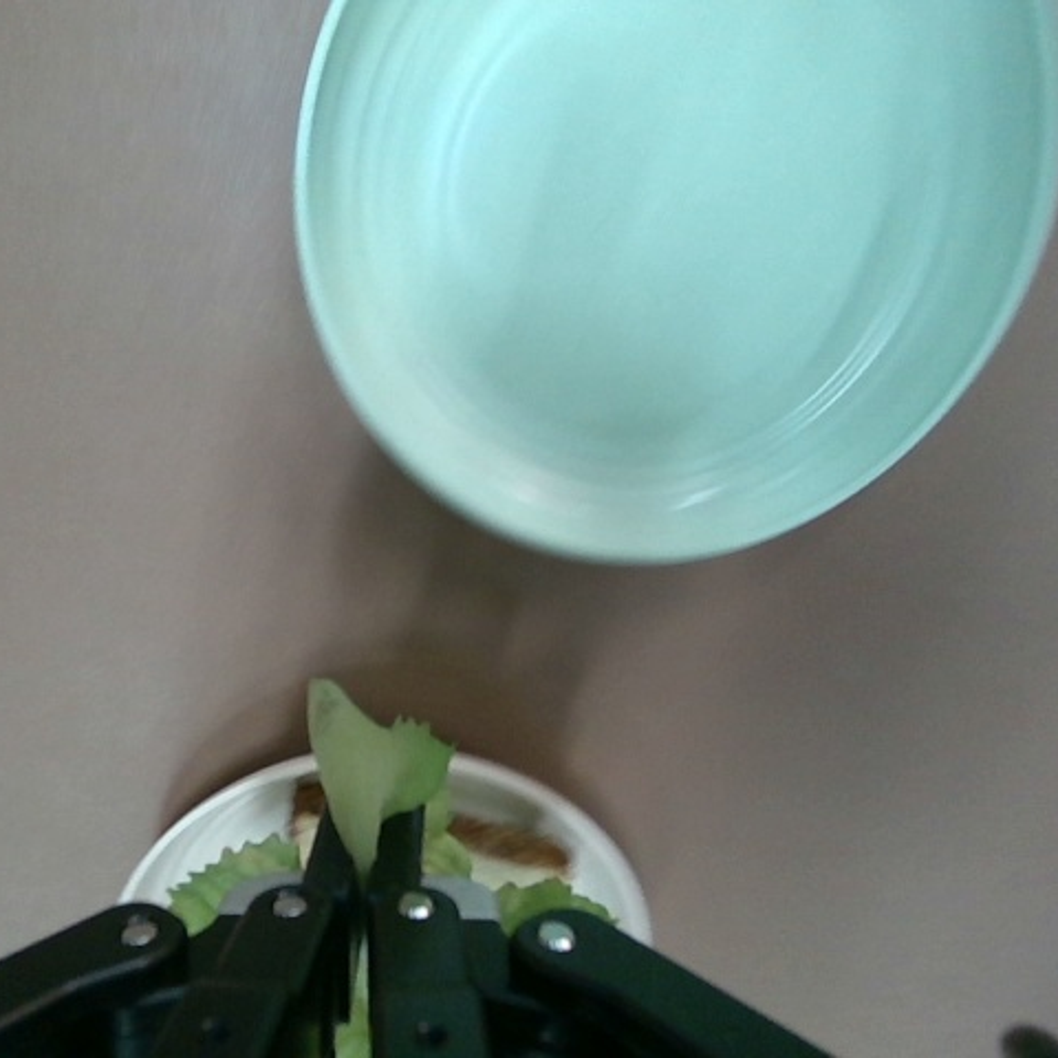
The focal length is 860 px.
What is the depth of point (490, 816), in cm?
30.4
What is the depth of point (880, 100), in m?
0.230
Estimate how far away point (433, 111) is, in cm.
22.6
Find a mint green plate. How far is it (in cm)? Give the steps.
Position in the image: (657, 265)
Edge pixels: (305, 281), (1028, 281)
Size in pixels = 1028 - 305 = 723 px
Real size ~ 19.8 cm
Depth = focal length * real size / size in pixels = 860 * 19.8 / 723 = 23.6 cm
